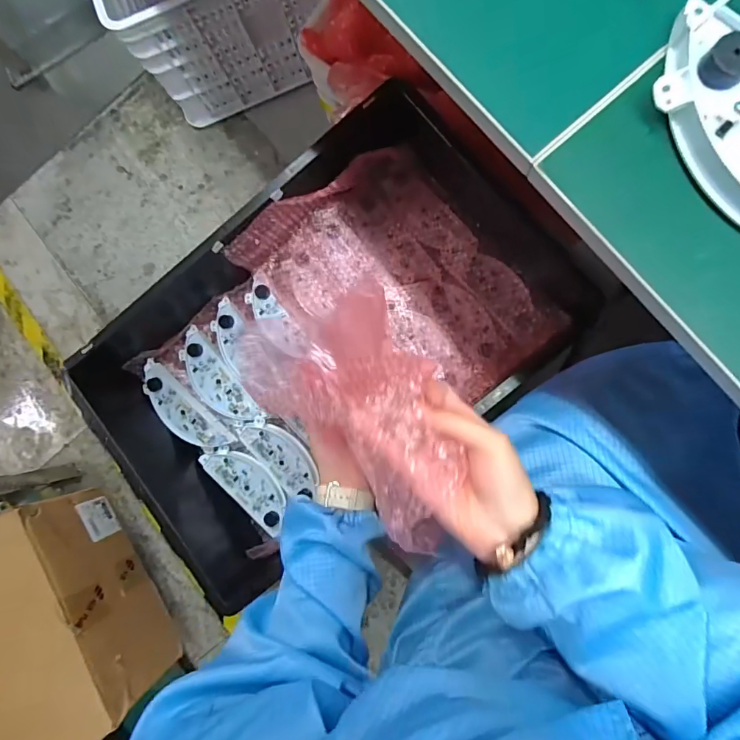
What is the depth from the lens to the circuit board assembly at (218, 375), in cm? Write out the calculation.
Opposite edges: (190, 329), (260, 419)
True size parallel to the image plane ≈ 17.8 cm
Size in pixels = sqrt((260 - 190)^2 + (419 - 329)^2) = 114 px
Focal length ≈ 450 px
Distance from the camera = focal length * true size / size in pixels = 450 * 17.8 / 114 = 70.3 cm
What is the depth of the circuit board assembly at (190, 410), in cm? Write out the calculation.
Opposite edges: (144, 365), (229, 447)
True size parallel to the image plane ≈ 18.4 cm
Size in pixels = sqrt((229 - 144)^2 + (447 - 365)^2) = 118 px
Distance from the camera = focal length * true size / size in pixels = 450 * 18.4 / 118 = 70.2 cm
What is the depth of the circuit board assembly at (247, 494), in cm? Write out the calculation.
Opposite edges: (202, 454), (279, 533)
True size parallel to the image plane ≈ 17.1 cm
Size in pixels = sqrt((279 - 202)^2 + (533 - 454)^2) = 110 px
Distance from the camera = focal length * true size / size in pixels = 450 * 17.1 / 110 = 70.0 cm
